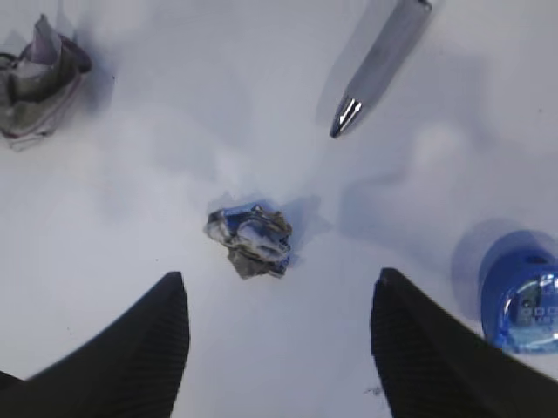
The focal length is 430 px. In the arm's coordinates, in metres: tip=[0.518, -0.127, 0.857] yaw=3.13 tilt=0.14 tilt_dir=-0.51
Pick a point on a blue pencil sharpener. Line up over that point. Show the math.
Blue pencil sharpener: pixel (520, 285)
Where the gripper would land: (291, 200)
Error right in the image ≈ 0.087 m
Error up in the image ≈ -0.023 m
Image right, in the arm's axes = (cos(yaw), sin(yaw)) = (cos(3.13), sin(3.13)) = (-1.000, 0.012)
Image up, in the arm's axes = (-sin(yaw), cos(yaw)) = (-0.012, -1.000)
Move = error right × image right + error up × image up = 0.087 × (-1.000, 0.012) + (-0.023) × (-0.012, -1.000) = (-0.087, 0.024) m
Goal = tip + move = (0.518, -0.127) + (-0.087, 0.024) = (0.431, -0.103) m
Length of the move = √((-0.087)² + 0.024²) = 0.090 m
Already lined up (within 0.02 m)? 0.090 ≥ 0.02, so no
